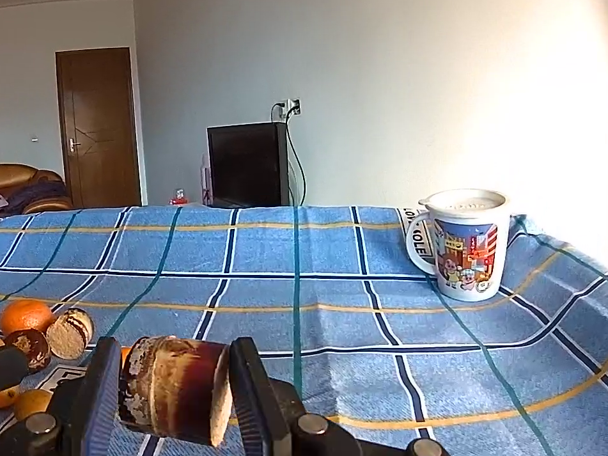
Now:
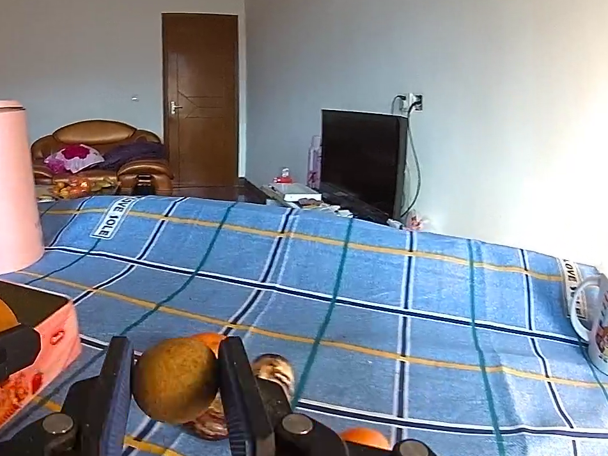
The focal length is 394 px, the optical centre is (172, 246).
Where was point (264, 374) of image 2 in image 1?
[60, 320]
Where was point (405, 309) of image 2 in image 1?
[226, 273]
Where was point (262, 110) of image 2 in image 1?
[157, 137]
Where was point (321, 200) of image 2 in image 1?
hidden
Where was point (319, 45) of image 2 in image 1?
[203, 67]
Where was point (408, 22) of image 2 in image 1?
[282, 32]
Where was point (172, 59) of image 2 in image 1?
[67, 97]
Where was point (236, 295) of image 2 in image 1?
[74, 281]
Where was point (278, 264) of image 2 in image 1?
[112, 253]
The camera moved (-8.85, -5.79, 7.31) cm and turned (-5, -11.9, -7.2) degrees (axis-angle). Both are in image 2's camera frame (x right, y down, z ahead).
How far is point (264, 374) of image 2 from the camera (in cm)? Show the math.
In image 1: (60, 320)
Lens distortion: too large to triangulate
Depth ≈ 23.8 cm
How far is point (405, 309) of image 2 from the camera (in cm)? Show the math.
In image 1: (226, 273)
Lens distortion: too large to triangulate
Depth ≈ 34.5 cm
